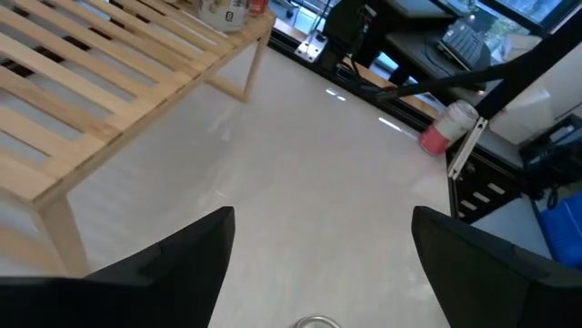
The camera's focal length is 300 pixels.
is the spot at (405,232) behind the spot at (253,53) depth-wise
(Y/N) N
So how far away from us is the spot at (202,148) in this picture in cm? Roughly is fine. Looking through the camera, the spot at (202,148) is about 45 cm away.
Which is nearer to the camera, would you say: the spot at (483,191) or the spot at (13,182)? Out of the spot at (483,191) and the spot at (13,182), closest to the camera is the spot at (13,182).
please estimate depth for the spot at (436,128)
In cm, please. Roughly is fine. Looking through the camera, the spot at (436,128) is about 66 cm away.
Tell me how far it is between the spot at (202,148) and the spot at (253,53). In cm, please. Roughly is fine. The Euclidean distance from the spot at (202,148) to the spot at (253,53) measures 32 cm.
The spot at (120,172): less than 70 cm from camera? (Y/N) Y
